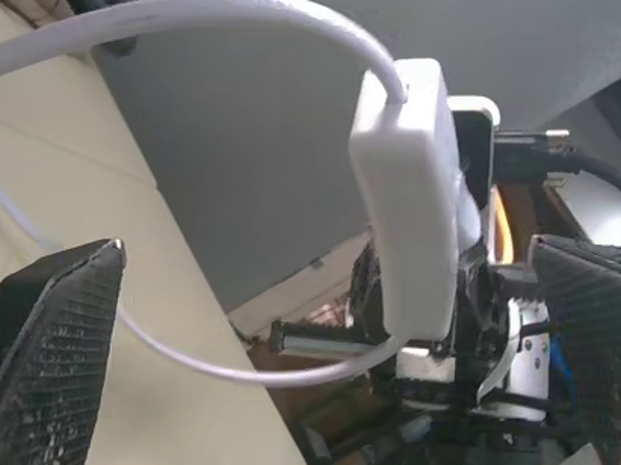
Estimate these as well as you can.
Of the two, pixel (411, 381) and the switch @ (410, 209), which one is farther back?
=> pixel (411, 381)
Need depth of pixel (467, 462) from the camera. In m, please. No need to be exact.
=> 0.28 m
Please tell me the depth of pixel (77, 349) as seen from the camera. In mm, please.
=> 80 mm
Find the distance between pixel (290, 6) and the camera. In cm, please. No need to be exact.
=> 8 cm
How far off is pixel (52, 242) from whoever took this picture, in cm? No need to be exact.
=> 36 cm
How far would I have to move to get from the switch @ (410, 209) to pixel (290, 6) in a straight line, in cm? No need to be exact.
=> 4 cm
